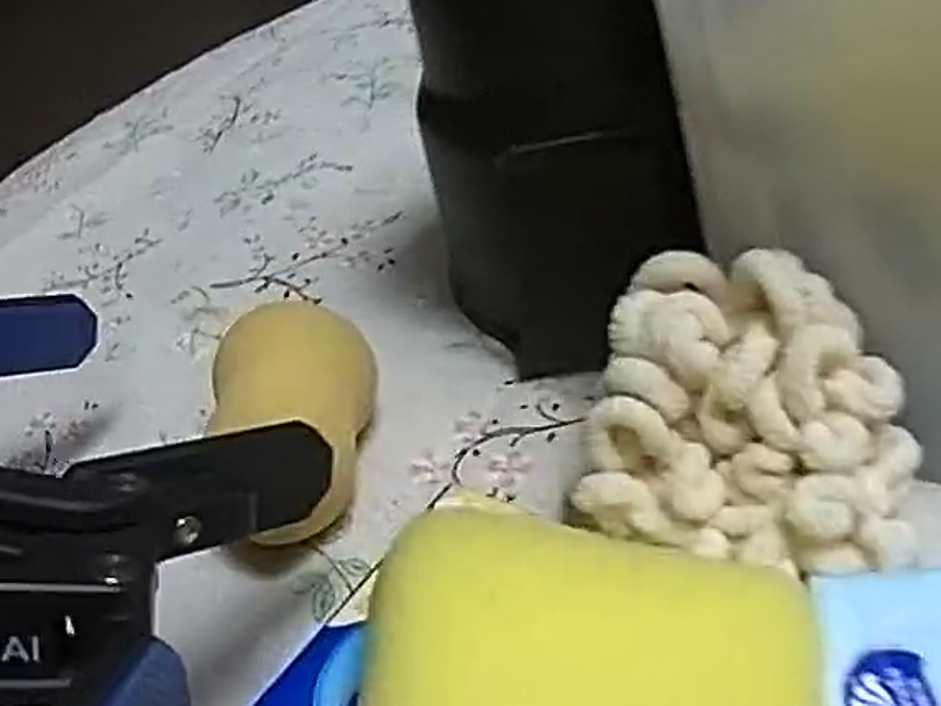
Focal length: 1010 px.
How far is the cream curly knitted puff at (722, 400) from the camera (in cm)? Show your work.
Physical size ≈ 5.6 cm
Opposite edges: (604, 384), (898, 426)
Size in the image = √((898 - 604)² + (426 - 384)²) = 297 px
Depth = focal length · physical size / size in the image = 1010 · 5.6 / 297 = 19.0 cm
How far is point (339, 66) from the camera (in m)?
0.423
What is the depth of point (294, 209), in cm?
33.6
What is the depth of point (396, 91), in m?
0.395
